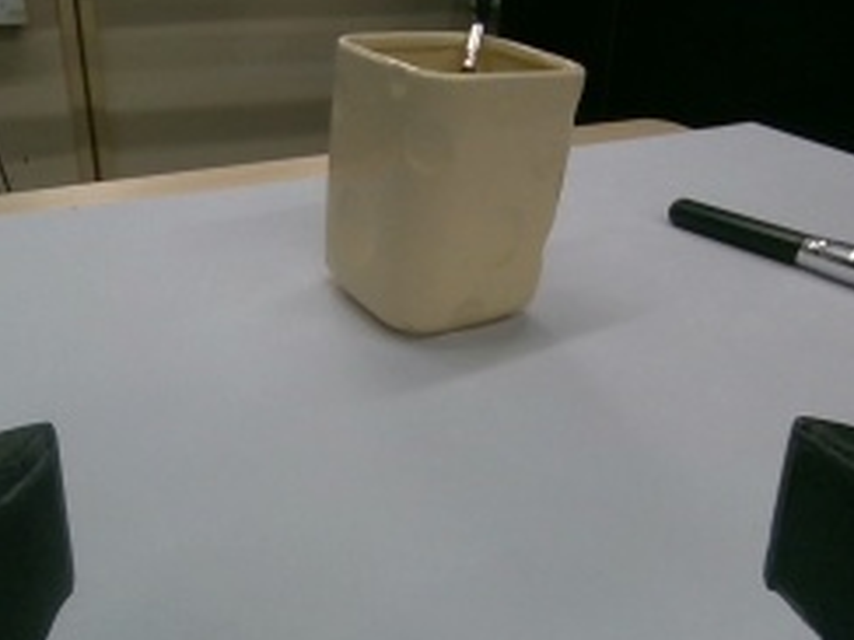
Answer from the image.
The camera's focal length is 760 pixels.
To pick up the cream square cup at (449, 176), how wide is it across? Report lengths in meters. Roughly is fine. About 0.10 m.
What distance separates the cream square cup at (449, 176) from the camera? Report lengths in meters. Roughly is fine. About 0.28 m from the camera.
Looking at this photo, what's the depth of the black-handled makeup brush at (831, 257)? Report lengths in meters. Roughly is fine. Around 0.41 m.
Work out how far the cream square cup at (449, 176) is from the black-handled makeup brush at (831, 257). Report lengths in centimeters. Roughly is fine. I'd say 25 cm.
